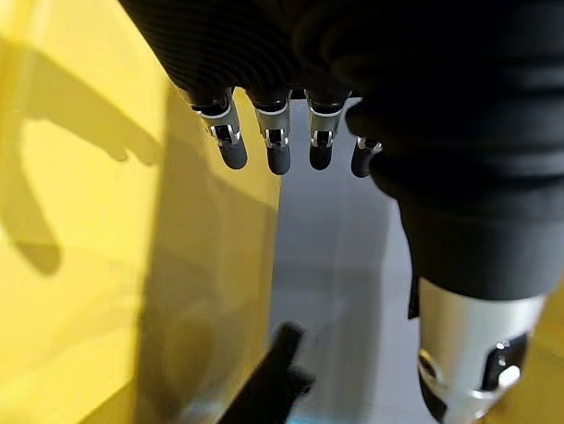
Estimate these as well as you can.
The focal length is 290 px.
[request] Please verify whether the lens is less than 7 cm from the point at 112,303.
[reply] no
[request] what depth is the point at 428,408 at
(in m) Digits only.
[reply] 0.08
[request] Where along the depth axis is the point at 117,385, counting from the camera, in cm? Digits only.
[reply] 18
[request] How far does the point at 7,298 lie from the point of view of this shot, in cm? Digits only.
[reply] 12
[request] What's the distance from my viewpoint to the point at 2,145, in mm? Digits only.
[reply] 123
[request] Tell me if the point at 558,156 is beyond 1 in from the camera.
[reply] yes
